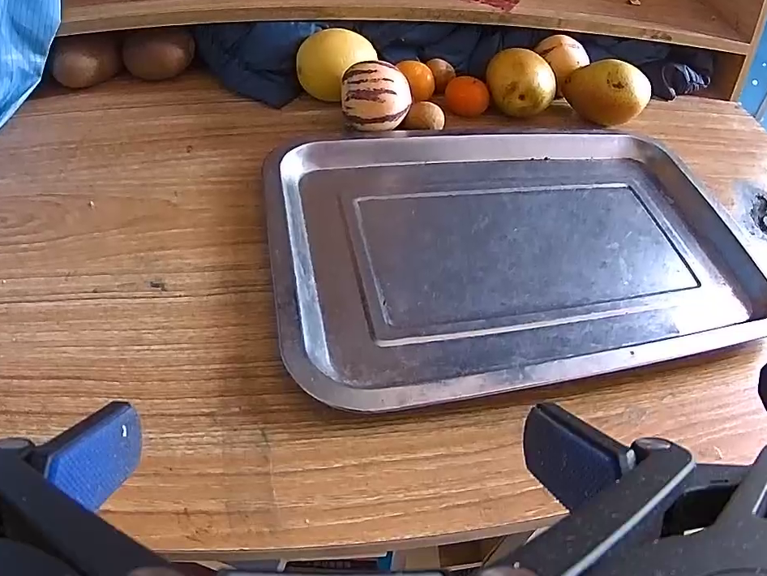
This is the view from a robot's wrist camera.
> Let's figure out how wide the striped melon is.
4.6cm
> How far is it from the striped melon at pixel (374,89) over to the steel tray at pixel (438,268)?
12.8cm
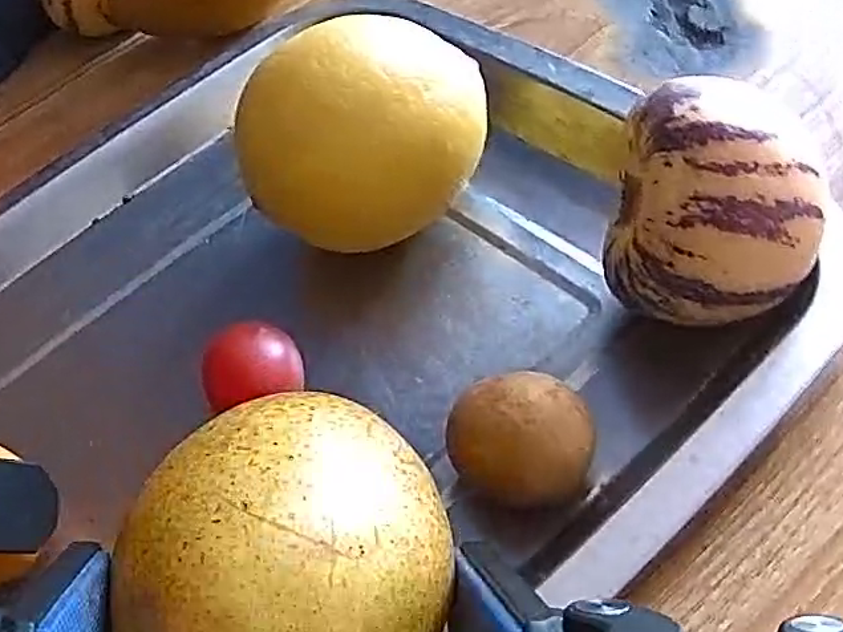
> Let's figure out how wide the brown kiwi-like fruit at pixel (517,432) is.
2.9cm
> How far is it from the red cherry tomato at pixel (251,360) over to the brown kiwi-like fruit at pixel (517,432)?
6.1cm
